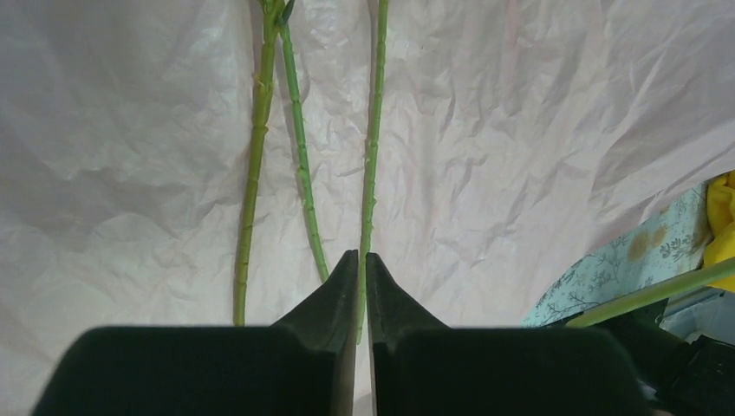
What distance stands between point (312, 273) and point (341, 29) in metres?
0.138

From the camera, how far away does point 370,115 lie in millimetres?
207

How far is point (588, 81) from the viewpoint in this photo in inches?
9.50

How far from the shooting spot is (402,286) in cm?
26.5

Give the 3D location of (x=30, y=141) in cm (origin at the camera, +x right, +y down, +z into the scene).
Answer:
(-13.7, -2.8, 14.9)

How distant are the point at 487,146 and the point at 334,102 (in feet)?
0.358

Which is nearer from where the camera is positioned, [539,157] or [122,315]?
[122,315]

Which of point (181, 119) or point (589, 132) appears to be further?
point (589, 132)

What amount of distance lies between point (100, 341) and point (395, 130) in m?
0.198

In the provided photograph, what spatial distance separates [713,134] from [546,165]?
104 mm

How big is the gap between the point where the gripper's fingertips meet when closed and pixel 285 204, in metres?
0.075

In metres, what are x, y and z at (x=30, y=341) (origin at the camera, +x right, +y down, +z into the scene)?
(-0.157, 0.060, 0.171)

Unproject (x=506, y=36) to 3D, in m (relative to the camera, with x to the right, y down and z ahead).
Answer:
(0.082, -0.105, 0.222)

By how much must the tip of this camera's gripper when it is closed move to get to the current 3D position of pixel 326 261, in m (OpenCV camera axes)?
(-0.025, 0.012, 0.081)

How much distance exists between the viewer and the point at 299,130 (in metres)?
0.190

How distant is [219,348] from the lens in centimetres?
3.2

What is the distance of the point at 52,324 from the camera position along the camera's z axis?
6.81 inches

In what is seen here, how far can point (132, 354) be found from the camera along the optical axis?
32 mm

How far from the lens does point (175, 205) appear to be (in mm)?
180

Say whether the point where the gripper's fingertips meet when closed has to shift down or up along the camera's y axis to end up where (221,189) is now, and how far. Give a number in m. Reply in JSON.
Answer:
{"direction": "up", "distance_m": 0.030}

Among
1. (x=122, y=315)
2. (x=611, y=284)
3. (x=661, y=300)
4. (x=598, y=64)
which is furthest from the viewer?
(x=661, y=300)

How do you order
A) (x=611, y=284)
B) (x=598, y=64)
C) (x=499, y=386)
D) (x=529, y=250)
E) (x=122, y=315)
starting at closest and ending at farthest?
1. (x=499, y=386)
2. (x=122, y=315)
3. (x=598, y=64)
4. (x=529, y=250)
5. (x=611, y=284)

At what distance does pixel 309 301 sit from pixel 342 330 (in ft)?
0.066

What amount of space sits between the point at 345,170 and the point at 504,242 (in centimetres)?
14.5

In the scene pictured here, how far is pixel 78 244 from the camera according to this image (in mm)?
168

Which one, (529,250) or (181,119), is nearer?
(181,119)

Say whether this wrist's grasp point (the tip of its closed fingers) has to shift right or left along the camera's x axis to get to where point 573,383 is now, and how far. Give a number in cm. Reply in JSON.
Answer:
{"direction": "right", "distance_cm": 1.9}
